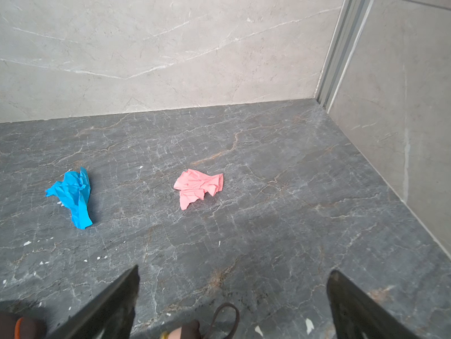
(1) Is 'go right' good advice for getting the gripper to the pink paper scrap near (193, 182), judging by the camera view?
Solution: no
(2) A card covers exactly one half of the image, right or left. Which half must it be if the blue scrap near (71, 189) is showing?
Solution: right
